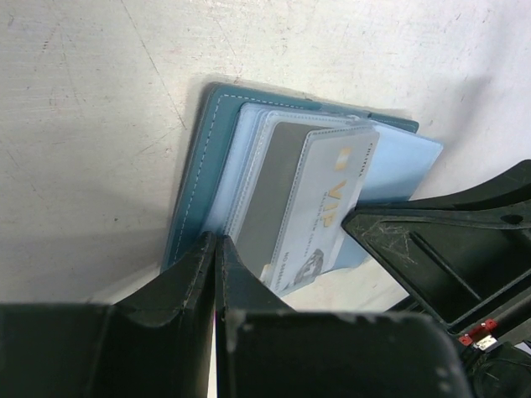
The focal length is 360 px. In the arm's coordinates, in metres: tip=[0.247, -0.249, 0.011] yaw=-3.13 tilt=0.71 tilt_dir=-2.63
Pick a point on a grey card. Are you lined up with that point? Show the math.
Grey card: pixel (268, 188)
Spot straight below the gripper: (204, 232)
Error right in the image ≈ 0.023 m
Error up in the image ≈ 0.020 m
Image right, in the arm's axes = (cos(yaw), sin(yaw)) = (cos(-3.13), sin(-3.13)) = (-1.000, -0.012)
Image up, in the arm's axes = (-sin(yaw), cos(yaw)) = (0.012, -1.000)
Move = error right · image right + error up · image up = 0.023 · (-1.000, -0.012) + 0.020 · (0.012, -1.000) = (-0.023, -0.020) m
New position = tip + move = (0.247, -0.249) + (-0.023, -0.020) = (0.224, -0.269) m
Distance to move = √((-0.023)² + (-0.020)²) = 0.030 m
Lined up (within 0.02 m)? 0.030 ≥ 0.02, so no
